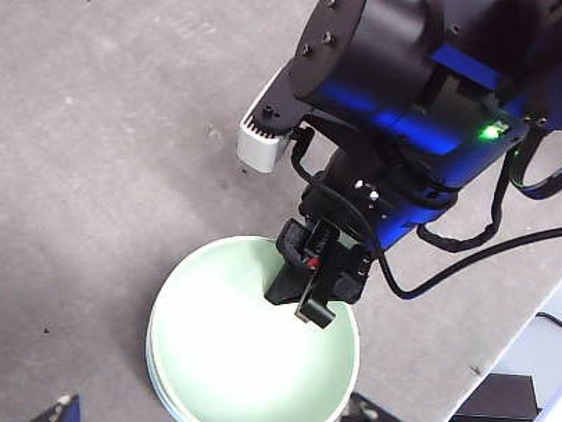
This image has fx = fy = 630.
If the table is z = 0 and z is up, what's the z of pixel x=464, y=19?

about 26.4 centimeters

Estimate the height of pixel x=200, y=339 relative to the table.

about 2.4 centimeters

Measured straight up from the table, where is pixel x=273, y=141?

about 17.1 centimeters

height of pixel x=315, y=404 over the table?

about 4.7 centimeters

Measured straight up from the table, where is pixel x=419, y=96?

about 23.5 centimeters

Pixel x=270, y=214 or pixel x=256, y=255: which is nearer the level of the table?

pixel x=270, y=214

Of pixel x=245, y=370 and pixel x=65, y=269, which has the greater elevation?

pixel x=245, y=370

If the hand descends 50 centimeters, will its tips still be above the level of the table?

no

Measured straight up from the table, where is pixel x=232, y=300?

about 2.5 centimeters

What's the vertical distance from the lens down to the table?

about 45.4 centimeters

